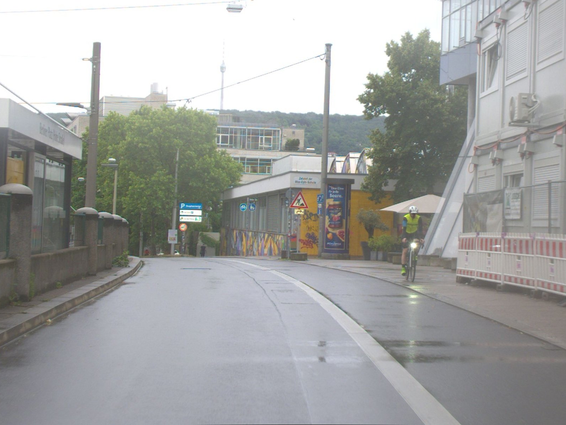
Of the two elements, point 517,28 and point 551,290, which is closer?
point 551,290

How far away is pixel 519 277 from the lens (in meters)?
22.9

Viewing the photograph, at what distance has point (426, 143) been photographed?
60947mm

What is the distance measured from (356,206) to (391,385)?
172 feet

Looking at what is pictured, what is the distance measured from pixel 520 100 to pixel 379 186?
37825mm

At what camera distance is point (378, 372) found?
11.0m

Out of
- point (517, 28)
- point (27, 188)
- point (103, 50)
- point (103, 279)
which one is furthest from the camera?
point (103, 50)

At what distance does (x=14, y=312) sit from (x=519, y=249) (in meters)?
10.9

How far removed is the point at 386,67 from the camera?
202 ft

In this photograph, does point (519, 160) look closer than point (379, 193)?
Yes

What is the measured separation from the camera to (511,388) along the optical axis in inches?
395

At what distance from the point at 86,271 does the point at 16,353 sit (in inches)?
437

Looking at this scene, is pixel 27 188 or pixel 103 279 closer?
pixel 27 188

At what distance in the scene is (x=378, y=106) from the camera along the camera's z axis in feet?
205

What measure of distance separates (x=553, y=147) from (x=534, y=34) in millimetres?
2701

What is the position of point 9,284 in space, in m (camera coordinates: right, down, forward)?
(-3.49, 0.92, 15.50)

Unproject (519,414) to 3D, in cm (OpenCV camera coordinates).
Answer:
(172, 145, 879)

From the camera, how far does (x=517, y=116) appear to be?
80.7 feet

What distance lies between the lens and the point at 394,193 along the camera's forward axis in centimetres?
6697

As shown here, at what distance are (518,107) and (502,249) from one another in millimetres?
3473

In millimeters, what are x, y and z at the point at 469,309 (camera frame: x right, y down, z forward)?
(2852, 1468, 18551)

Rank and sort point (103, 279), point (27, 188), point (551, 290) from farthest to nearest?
point (103, 279), point (551, 290), point (27, 188)

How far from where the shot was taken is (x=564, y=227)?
2055cm
